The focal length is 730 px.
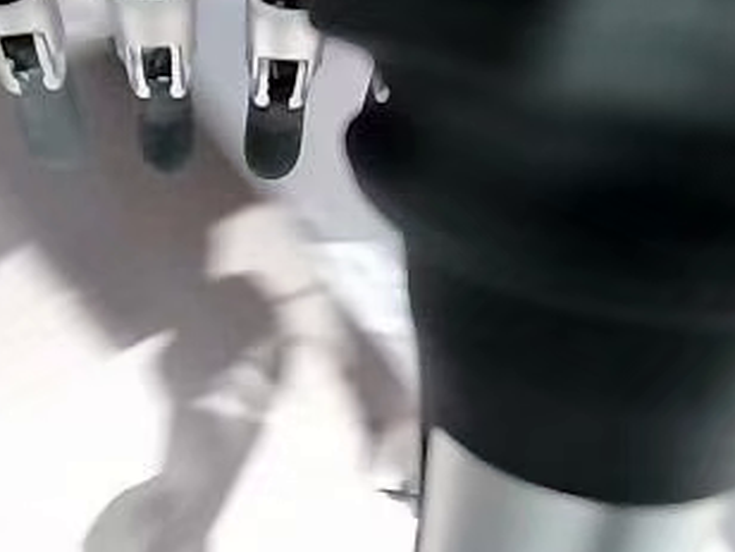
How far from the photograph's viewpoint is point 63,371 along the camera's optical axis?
2.127 ft

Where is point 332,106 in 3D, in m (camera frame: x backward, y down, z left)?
(-0.537, -0.117, 0.028)

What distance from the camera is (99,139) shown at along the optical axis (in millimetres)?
703

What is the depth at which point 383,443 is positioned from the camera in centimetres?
84.9

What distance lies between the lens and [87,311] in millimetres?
671

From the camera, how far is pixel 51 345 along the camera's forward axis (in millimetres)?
645

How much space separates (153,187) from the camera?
2.395 feet

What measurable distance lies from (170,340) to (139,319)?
0.04 meters

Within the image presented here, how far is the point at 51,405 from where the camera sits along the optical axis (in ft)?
2.09

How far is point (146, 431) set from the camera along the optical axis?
688 millimetres

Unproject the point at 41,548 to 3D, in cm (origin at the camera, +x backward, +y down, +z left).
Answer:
(-60.7, 24.9, 29.7)

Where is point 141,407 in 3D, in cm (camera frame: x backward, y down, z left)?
(-68.8, 12.8, 22.3)

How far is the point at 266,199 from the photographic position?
0.80 metres
